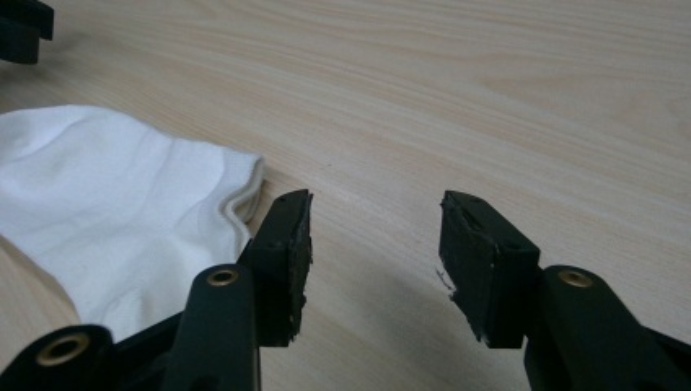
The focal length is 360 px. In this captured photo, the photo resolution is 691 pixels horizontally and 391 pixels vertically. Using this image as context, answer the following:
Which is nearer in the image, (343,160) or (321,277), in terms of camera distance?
(321,277)

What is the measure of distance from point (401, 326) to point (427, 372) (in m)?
0.016

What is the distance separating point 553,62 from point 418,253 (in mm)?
124

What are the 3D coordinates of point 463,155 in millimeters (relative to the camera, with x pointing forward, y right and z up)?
(153, 51, 17)

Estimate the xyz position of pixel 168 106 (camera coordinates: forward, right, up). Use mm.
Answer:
(209, -104, 52)

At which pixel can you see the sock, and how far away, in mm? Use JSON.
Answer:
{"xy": [123, 202], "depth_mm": 170}

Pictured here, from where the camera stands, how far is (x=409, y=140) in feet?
0.533

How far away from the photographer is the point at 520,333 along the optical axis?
70 mm

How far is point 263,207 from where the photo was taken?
0.510 feet

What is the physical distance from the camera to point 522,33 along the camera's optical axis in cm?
19.1

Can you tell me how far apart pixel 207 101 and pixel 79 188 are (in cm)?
7.9

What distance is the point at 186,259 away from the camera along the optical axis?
0.130 m

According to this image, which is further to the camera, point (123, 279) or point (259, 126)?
point (259, 126)

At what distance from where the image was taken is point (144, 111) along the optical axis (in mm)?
211

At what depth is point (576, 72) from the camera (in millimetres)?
169

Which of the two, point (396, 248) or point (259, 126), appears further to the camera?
point (259, 126)

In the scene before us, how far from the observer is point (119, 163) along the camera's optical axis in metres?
0.185

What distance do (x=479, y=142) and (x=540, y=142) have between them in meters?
0.024
